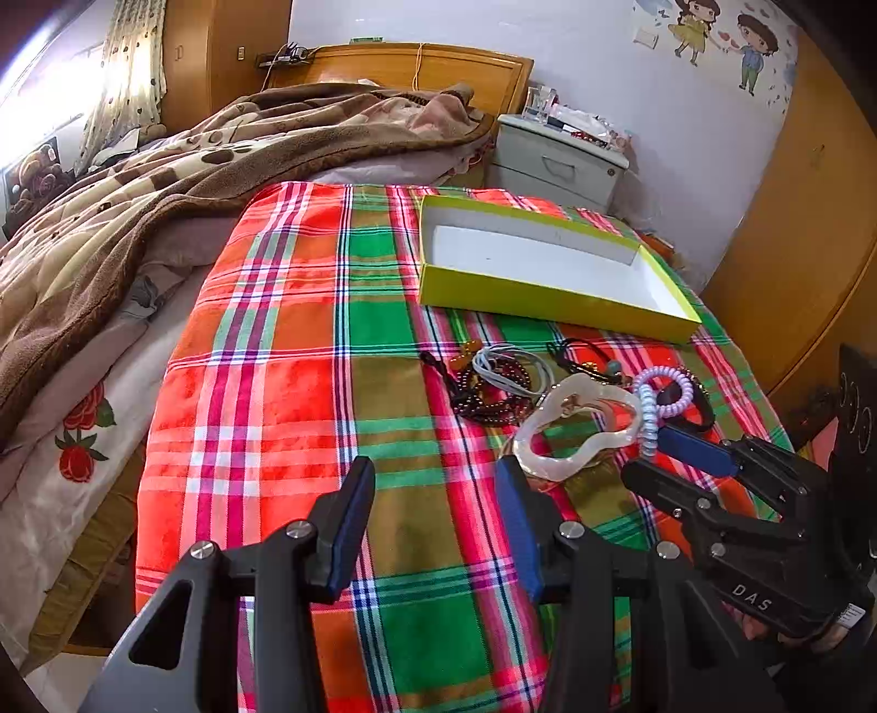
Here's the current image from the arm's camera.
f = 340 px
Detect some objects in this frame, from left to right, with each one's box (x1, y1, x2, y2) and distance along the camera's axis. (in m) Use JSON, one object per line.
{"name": "dark beaded bracelet", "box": [419, 351, 532, 427], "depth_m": 0.194}
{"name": "yellow-green cardboard box", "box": [419, 196, 701, 343], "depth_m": 0.300}
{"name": "white nightstand", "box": [485, 115, 629, 213], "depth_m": 0.810}
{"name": "white hair claw clip", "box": [512, 374, 642, 483], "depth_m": 0.168}
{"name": "purple spiral hair tie", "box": [633, 366, 694, 418], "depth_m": 0.193}

